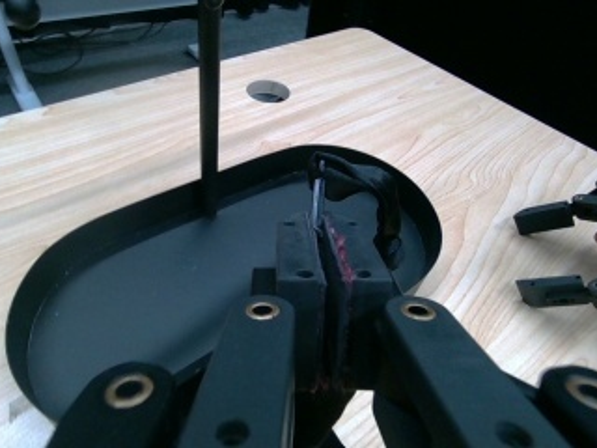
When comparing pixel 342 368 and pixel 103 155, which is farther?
pixel 103 155

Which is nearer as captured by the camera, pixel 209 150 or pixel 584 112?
pixel 209 150

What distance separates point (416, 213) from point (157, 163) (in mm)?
226

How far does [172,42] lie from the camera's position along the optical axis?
1.792m

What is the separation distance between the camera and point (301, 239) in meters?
0.096

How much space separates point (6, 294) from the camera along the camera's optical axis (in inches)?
9.72

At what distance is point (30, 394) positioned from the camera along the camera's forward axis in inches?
7.65

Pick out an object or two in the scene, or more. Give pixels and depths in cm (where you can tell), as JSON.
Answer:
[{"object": "thin dark strap", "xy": [387, 196]}, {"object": "black oval tray", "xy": [161, 308], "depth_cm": 25.6}, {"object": "slim post", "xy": [208, 112], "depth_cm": 23.8}]

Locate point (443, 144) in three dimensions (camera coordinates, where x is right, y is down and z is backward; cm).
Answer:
(15.1, -8.4, -43.5)

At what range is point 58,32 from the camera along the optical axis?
64.41 inches

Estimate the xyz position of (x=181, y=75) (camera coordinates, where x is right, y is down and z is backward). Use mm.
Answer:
(-133, -169, -453)

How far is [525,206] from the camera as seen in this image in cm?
38.5

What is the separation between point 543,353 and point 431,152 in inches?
8.53

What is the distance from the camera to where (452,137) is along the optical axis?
44.7 cm

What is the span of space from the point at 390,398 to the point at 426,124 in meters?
0.426

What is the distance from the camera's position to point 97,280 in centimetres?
26.1

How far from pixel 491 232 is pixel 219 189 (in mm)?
233

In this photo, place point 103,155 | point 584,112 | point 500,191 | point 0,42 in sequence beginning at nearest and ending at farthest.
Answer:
point 103,155
point 500,191
point 584,112
point 0,42
